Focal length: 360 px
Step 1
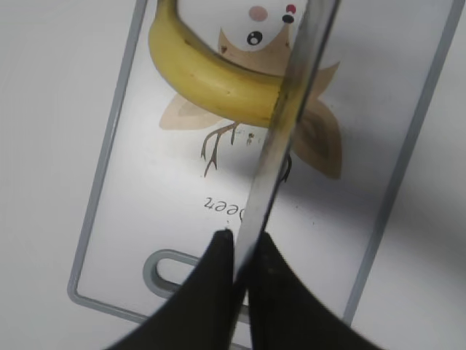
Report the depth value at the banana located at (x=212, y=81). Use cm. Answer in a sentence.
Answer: It's roughly 22.2 cm from the lens.
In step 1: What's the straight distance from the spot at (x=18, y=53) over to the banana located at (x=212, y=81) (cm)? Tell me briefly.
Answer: Roughly 15.4 cm in a straight line.
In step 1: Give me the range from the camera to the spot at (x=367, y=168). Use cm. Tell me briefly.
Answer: 26.0 cm.
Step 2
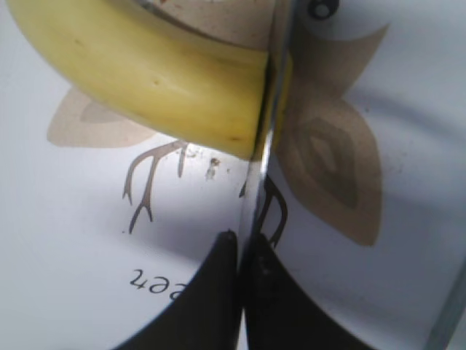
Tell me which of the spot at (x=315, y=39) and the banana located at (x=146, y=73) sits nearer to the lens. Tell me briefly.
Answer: Closer: the banana located at (x=146, y=73)
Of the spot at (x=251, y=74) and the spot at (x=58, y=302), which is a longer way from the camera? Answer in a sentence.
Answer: That's the spot at (x=58, y=302).
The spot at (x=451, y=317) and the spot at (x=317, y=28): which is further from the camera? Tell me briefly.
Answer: The spot at (x=451, y=317), by depth.
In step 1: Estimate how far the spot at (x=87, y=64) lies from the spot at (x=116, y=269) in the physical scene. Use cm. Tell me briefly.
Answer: Roughly 15.8 cm.
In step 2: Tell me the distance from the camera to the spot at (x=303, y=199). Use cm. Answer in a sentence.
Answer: Its depth is about 13.1 cm.
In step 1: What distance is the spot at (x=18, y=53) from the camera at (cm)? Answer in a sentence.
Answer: The depth is 26.4 cm.
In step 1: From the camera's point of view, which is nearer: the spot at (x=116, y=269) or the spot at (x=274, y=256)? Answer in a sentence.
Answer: The spot at (x=274, y=256) is the nearer one.
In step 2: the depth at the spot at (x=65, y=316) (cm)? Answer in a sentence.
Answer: The spot at (x=65, y=316) sits about 14.7 cm away.
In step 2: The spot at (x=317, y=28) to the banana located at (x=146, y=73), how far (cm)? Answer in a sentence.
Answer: I get 5.9 cm.
